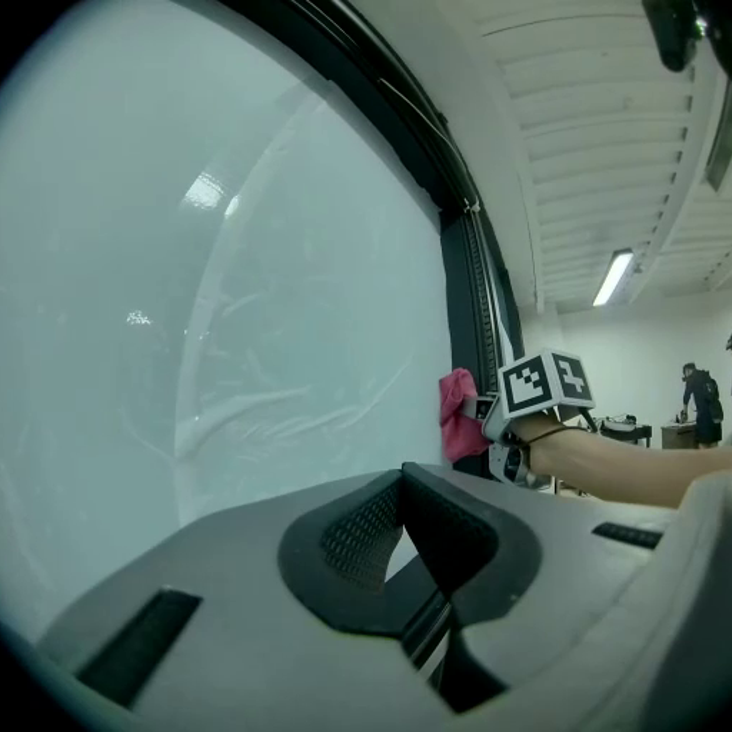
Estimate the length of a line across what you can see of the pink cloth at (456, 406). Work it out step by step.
Physical span: about 13.4 cm
Endpoints: (449, 375), (467, 454)
Apparent span = sqrt((467 - 449)^2 + (454 - 375)^2) = 81 px
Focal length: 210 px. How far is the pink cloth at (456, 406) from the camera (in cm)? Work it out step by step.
Distance from the camera = focal length * physical span / apparent span = 210 * 13.4 / 81 = 34.7 cm
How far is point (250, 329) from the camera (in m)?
0.126
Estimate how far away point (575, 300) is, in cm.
279.0
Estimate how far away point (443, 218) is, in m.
0.506
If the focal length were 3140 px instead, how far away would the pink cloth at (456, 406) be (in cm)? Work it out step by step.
Distance from the camera = focal length * physical span / apparent span = 3140 * 13.4 / 81 = 519.5 cm
